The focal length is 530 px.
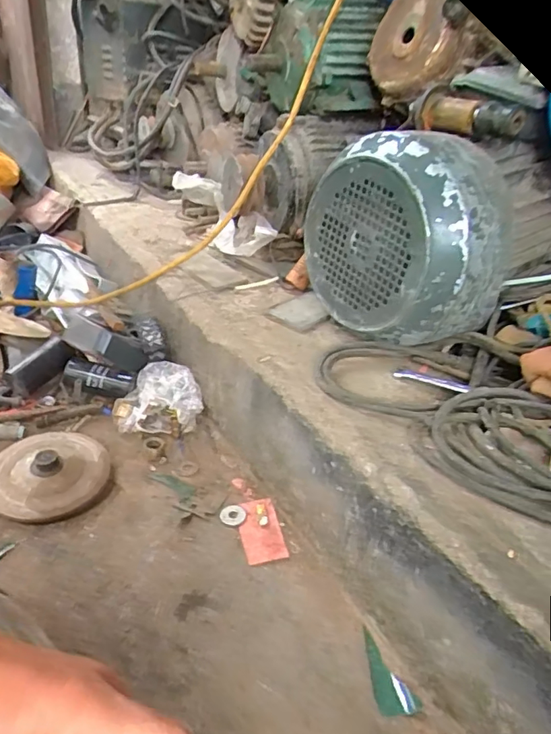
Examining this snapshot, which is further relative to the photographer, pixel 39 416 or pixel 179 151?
pixel 179 151

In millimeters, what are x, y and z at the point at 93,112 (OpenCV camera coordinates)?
(-559, -782, 1634)

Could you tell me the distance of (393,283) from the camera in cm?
59.8

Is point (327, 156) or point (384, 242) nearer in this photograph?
point (384, 242)

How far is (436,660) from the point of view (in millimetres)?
463

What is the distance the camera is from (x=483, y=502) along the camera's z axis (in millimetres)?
462

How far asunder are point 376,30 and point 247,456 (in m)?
0.65

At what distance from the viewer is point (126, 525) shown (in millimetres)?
625

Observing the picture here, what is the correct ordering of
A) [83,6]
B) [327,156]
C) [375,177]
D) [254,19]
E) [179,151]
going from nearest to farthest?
1. [375,177]
2. [327,156]
3. [254,19]
4. [179,151]
5. [83,6]

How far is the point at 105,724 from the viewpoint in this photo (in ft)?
0.75

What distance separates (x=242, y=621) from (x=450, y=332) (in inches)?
15.33

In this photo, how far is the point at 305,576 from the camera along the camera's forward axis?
0.58m

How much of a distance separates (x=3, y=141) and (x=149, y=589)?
4.142ft

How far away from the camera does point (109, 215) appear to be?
1.15 m

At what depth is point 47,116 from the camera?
5.373 ft

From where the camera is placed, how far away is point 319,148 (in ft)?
2.72

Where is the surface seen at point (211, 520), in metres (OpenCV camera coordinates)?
(-0.078, 0.186, 0.643)

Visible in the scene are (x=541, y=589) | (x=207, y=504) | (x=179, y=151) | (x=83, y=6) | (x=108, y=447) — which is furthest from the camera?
(x=83, y=6)

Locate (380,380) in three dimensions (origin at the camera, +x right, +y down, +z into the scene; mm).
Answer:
(123, 16, 624)

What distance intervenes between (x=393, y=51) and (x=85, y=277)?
681mm

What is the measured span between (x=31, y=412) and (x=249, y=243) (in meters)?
0.42

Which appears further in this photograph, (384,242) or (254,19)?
(254,19)

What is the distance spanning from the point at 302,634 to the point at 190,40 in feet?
4.20
